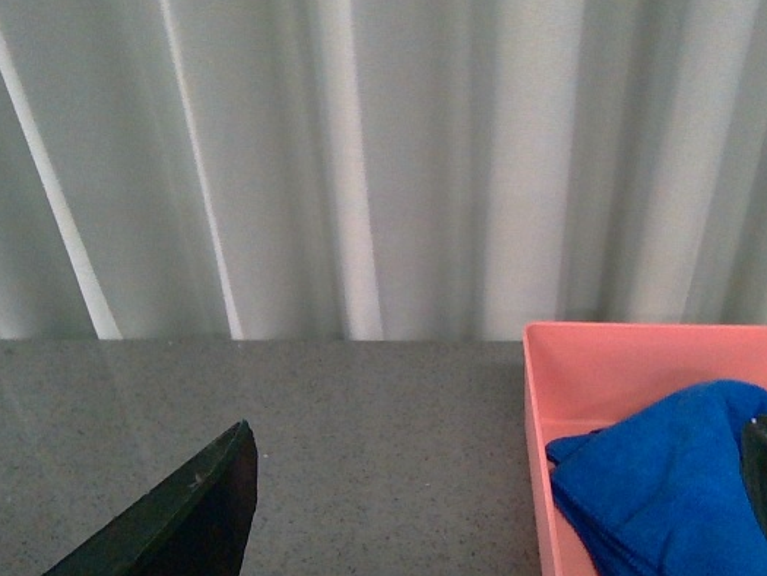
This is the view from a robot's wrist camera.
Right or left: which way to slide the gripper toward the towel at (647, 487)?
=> right
